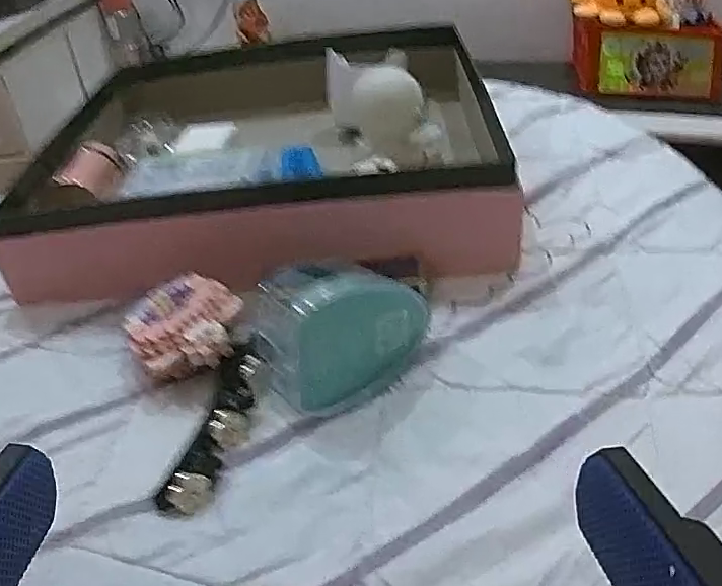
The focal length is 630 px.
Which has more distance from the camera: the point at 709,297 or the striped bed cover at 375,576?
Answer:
The point at 709,297, it's more distant.
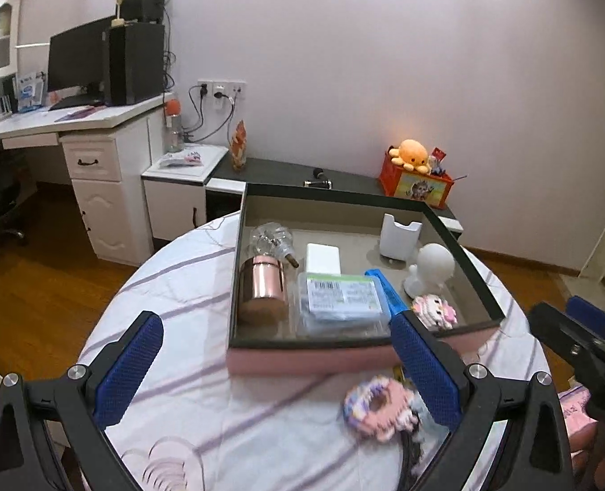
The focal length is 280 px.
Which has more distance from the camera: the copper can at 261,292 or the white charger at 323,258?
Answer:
The white charger, it's more distant.
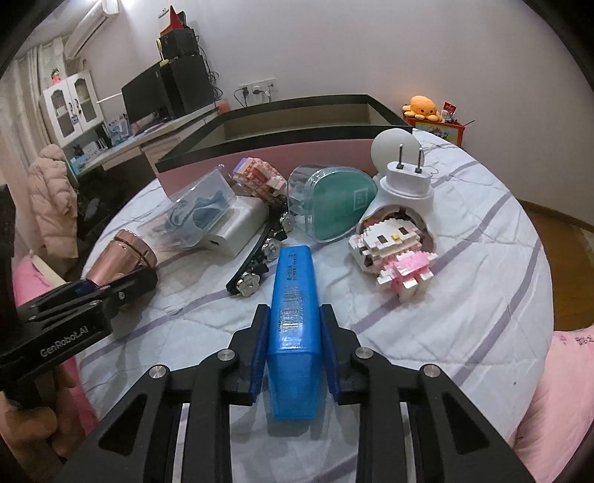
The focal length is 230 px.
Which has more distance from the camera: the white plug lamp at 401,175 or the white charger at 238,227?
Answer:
The white charger, it's more distant.
